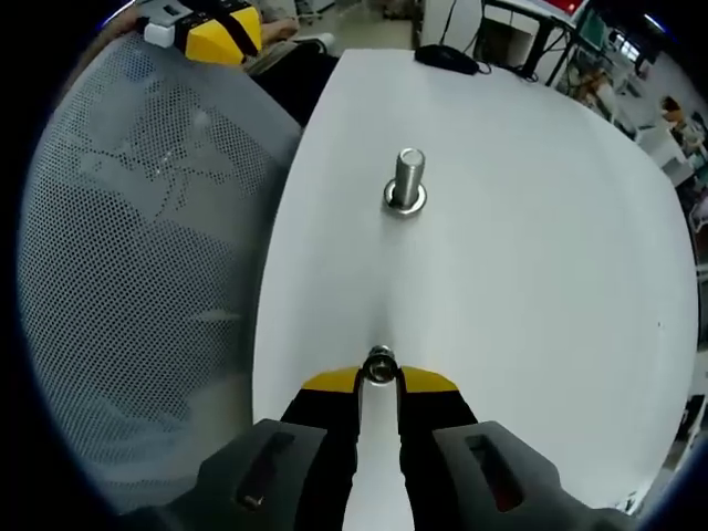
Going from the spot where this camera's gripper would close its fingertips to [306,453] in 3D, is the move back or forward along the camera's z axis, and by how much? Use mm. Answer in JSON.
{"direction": "back", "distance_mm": 83}

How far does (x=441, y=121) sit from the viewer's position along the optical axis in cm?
23.8

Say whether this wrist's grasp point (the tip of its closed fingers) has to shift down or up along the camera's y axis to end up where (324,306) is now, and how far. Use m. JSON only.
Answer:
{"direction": "up", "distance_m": 0.021}

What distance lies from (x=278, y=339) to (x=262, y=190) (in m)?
0.155

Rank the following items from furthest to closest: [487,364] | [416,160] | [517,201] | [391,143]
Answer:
[391,143]
[517,201]
[487,364]
[416,160]

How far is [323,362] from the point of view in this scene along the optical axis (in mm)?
177

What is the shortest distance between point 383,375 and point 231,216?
0.198m

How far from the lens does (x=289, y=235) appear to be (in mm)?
207

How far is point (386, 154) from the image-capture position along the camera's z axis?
0.226 metres

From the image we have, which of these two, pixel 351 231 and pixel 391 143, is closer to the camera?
pixel 351 231

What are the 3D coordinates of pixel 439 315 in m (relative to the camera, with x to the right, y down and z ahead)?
(0.058, 0.042, 0.181)

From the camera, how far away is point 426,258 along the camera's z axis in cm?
19.4

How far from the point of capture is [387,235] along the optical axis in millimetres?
202

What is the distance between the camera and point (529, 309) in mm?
176

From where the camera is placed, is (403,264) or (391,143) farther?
(391,143)

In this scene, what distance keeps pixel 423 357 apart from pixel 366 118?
0.265 m

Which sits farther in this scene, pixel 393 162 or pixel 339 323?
pixel 393 162

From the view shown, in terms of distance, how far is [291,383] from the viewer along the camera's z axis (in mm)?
172

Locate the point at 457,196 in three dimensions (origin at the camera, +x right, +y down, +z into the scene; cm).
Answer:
(8.6, -6.6, 20.8)

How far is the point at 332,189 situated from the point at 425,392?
19.3 cm

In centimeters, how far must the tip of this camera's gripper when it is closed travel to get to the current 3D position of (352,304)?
6.9

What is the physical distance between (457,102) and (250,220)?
306 millimetres

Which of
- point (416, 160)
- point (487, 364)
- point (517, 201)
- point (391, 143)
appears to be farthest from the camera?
point (391, 143)

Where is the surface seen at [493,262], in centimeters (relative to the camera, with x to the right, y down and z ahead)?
(11.3, -0.2, 19.0)

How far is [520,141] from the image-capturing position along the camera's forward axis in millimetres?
227

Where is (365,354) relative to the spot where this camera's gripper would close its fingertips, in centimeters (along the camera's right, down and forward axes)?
(-1.3, 1.6, 4.9)

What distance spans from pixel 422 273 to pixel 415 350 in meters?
0.063
